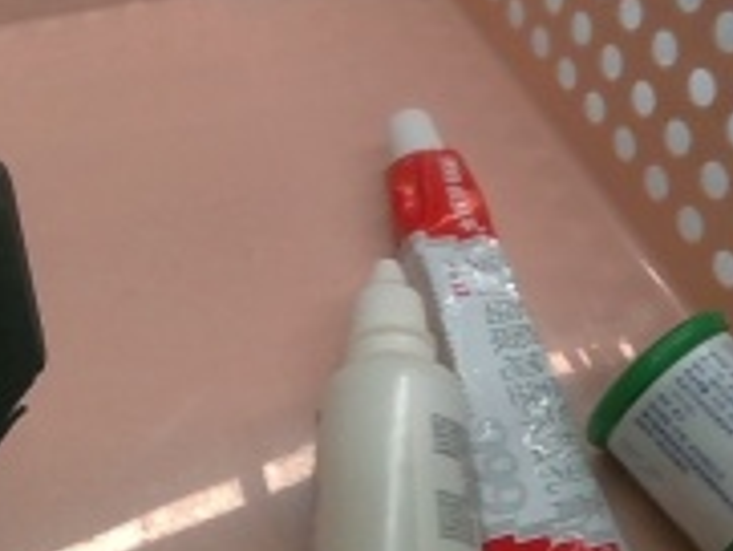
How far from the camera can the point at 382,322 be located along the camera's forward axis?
18.7 cm

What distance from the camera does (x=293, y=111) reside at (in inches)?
10.20

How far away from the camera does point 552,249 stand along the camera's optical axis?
23.1cm

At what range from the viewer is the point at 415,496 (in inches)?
6.19

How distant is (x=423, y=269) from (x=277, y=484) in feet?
0.191

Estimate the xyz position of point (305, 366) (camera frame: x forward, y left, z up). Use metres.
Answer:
(0.206, 0.014, -0.021)

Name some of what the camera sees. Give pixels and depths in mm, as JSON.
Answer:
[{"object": "white dropper bottle", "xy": [390, 500], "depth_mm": 156}, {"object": "pink perforated basket", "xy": [78, 168], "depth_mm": 240}]

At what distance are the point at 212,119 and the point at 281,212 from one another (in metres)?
0.041

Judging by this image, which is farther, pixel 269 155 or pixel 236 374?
pixel 269 155

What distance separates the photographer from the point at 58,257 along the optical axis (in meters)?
0.222

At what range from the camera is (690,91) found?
0.200 meters

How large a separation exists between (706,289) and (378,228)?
0.279ft

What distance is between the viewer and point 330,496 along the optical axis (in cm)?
16.3

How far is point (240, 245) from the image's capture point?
22.8 cm

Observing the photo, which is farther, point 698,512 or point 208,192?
point 208,192

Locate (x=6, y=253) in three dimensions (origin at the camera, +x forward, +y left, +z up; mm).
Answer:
(80, 32, 2)

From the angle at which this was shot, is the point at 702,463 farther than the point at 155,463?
No

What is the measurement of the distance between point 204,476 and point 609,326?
0.103 m
